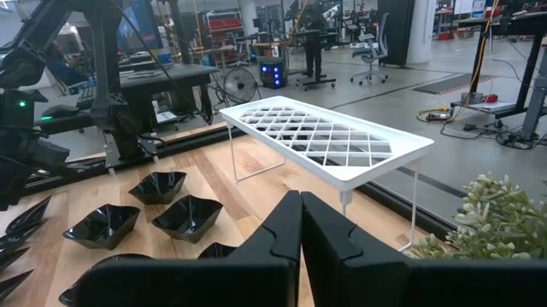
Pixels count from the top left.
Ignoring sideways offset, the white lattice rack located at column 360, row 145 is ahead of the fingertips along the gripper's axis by 0.226 meters.
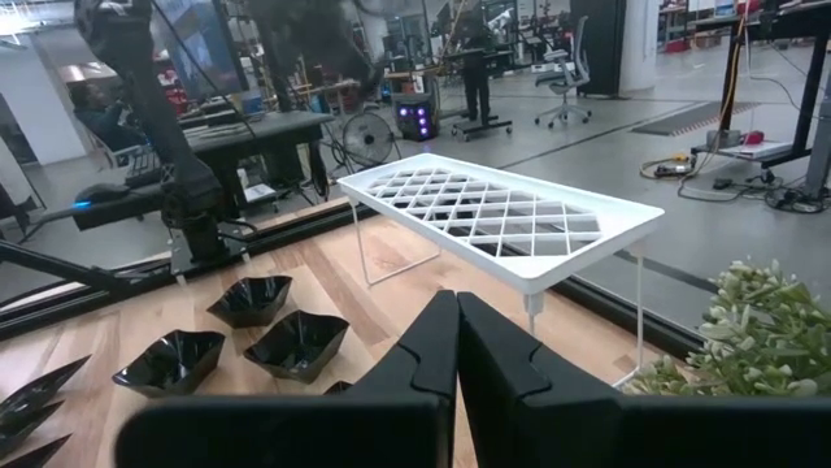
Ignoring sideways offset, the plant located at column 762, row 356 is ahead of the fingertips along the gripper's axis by 0.017 meters.
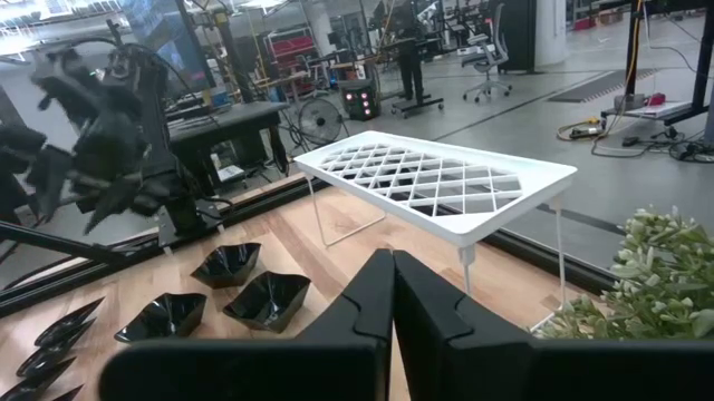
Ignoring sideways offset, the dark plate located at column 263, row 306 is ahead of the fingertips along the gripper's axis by 0.289 meters.
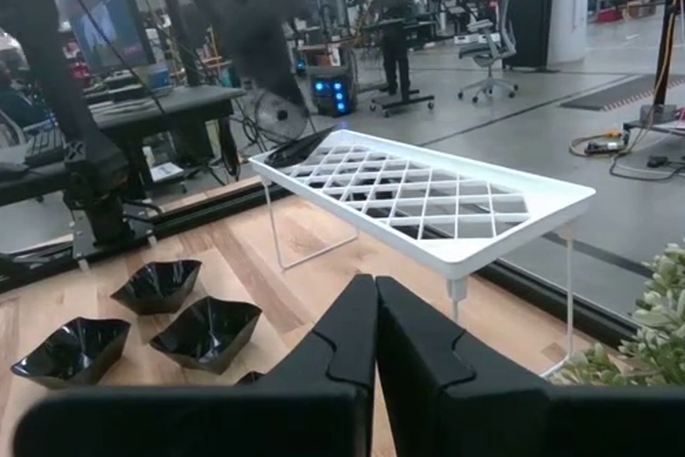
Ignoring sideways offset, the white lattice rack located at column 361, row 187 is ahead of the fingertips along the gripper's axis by 0.285 meters.
